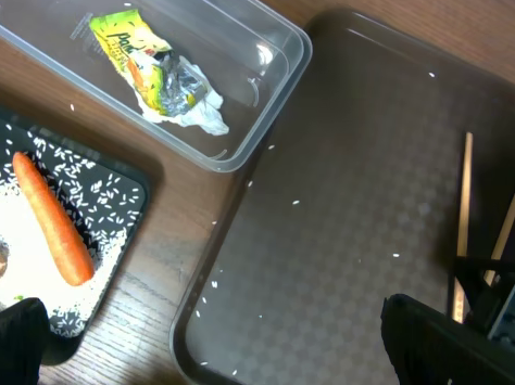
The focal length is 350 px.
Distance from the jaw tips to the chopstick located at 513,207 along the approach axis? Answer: 252 mm from the fingertips.
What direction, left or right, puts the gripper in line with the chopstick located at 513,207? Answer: Right, I think.
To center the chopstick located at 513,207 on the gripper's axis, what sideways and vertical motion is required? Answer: Move the gripper 313 mm to the right and 106 mm down.
